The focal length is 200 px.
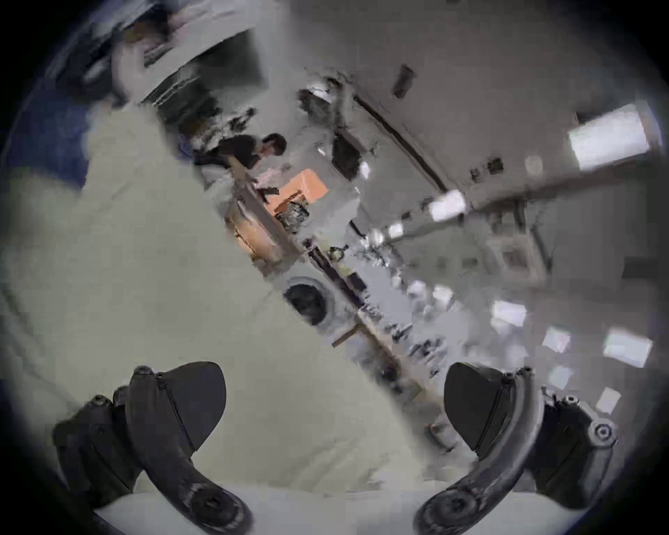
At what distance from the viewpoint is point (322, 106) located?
14.358 feet

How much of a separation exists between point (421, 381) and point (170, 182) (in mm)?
2186

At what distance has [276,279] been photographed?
1.434 meters

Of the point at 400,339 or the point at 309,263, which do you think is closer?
the point at 309,263

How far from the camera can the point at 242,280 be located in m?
0.638

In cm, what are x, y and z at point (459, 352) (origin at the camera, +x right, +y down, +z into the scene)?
(446.6, 301.9, 573.0)

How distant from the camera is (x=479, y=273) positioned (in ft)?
21.683

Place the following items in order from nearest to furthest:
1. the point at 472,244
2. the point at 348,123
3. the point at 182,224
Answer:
the point at 182,224 → the point at 348,123 → the point at 472,244

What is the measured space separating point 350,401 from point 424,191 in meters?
7.334

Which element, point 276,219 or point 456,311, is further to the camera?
point 456,311

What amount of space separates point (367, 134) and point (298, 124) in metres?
2.581

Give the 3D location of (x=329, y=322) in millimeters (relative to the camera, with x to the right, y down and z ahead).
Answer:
(-40, 412, 1462)

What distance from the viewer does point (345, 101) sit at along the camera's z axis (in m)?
3.401

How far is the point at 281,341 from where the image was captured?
55.9cm

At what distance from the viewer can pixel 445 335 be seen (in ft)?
19.055

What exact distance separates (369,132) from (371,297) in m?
6.786

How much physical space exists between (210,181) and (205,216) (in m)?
1.028

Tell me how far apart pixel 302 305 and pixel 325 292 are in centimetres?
21.2

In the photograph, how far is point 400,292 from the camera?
856.6 centimetres

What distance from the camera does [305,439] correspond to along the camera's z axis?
29.2cm

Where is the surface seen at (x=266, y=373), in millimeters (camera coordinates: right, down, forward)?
(-151, 237, 387)

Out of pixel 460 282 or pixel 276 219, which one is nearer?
pixel 276 219

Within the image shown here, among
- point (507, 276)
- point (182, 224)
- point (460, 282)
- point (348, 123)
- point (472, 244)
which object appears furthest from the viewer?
point (460, 282)
